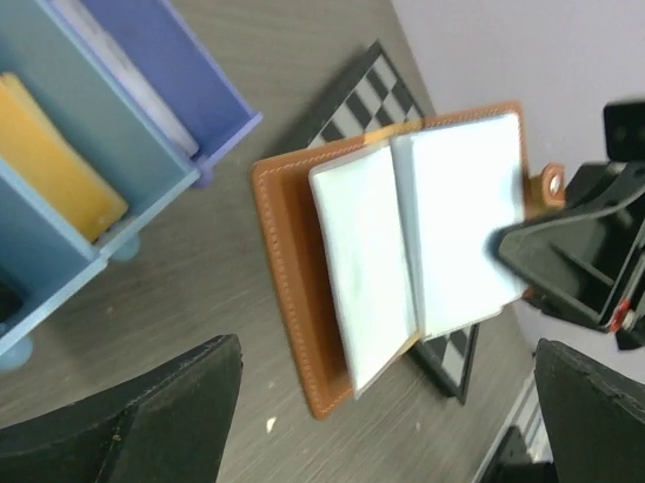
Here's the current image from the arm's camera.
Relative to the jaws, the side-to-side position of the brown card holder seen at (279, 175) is 0.037 metres left.
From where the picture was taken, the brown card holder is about 0.175 metres away.
